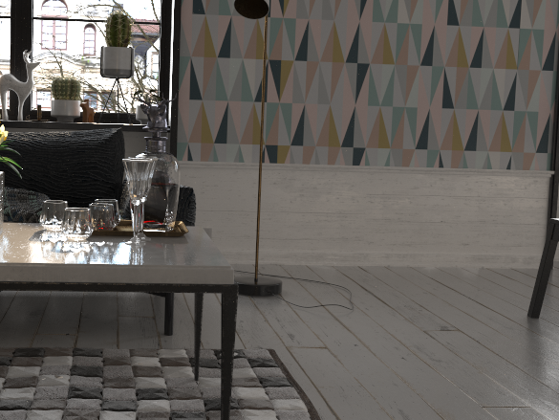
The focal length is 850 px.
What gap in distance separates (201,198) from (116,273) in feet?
9.81

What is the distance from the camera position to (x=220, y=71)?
15.9 ft

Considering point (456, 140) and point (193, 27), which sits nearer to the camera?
point (193, 27)

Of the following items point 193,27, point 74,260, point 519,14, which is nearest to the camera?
point 74,260

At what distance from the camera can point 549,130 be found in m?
5.26

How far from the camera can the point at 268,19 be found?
4862 mm

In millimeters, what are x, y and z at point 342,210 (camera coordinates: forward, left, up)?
(5069, -369, 1)

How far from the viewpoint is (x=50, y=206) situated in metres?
2.39

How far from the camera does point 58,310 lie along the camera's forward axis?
3587mm

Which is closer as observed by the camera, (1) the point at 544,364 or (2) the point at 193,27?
(1) the point at 544,364

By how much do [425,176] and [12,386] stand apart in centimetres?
319

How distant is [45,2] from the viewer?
3386cm

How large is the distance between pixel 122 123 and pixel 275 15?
3.60 ft

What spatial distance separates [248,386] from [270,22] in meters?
2.74

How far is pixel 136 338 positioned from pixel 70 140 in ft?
3.31

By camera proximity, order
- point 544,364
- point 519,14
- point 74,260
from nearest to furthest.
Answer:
point 74,260 → point 544,364 → point 519,14

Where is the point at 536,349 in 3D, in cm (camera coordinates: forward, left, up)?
(339, -99, -54)

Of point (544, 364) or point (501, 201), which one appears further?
point (501, 201)

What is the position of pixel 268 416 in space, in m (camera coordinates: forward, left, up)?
(2.40, 0.03, -0.58)

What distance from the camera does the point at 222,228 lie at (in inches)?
195

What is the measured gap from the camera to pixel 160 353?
297cm

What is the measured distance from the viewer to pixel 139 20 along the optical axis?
3468cm

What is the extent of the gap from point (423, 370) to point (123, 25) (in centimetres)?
270
